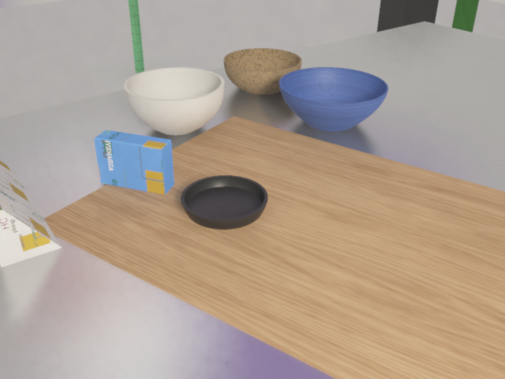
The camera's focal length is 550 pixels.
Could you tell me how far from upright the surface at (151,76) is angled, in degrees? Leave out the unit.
4
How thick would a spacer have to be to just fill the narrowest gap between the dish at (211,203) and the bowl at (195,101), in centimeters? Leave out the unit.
7.6
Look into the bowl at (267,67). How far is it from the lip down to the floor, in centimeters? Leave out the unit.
2.9
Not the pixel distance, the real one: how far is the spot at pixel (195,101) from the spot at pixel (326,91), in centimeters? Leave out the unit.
15.4
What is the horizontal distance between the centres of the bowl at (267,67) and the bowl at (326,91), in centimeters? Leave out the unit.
11.3
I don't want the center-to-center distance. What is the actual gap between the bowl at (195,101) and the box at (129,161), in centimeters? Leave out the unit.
5.5
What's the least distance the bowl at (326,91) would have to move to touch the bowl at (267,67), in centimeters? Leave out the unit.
2.2
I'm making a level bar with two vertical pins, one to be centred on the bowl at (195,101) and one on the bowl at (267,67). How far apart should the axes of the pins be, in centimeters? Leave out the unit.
13.6
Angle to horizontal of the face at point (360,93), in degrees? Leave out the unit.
53
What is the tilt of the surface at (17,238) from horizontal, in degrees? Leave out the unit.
90
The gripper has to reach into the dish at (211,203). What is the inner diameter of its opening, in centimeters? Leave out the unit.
5.6
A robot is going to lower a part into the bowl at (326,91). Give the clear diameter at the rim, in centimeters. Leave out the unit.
9.6
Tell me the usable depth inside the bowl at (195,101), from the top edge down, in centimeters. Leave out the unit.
3.6
